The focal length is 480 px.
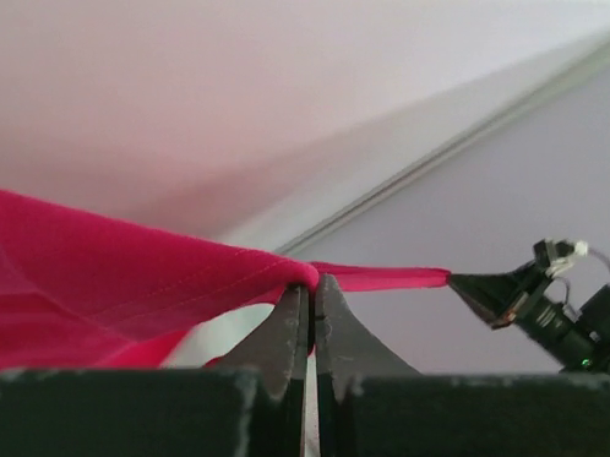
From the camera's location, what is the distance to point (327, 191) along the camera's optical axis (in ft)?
2.958

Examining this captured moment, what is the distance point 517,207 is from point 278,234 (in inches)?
19.52

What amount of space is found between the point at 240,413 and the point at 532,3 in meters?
0.656

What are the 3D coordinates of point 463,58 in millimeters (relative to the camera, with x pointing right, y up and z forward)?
(208, 223, 618)

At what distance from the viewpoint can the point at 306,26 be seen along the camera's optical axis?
389 millimetres

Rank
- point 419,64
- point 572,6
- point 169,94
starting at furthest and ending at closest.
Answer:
point 572,6 → point 419,64 → point 169,94

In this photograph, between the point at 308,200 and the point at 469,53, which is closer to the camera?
the point at 469,53

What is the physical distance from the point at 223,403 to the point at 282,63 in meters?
0.418

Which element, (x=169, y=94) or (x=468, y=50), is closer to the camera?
(x=169, y=94)

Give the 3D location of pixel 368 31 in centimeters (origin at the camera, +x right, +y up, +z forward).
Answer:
(5.9, 18.3, 44.1)

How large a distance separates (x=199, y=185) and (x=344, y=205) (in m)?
0.530

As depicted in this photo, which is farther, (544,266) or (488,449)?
(544,266)

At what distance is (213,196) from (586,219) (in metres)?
0.716

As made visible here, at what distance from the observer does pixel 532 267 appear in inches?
25.52

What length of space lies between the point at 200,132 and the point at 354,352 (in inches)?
16.23

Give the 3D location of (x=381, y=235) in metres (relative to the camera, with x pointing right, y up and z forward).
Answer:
(0.172, -0.016, 1.072)

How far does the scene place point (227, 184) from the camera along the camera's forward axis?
0.628 meters

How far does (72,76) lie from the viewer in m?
0.317

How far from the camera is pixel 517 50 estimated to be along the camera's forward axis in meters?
0.687

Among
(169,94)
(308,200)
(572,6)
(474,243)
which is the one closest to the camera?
(169,94)

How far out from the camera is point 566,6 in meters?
0.623

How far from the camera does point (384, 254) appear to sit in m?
1.070

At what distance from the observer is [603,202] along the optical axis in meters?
0.895
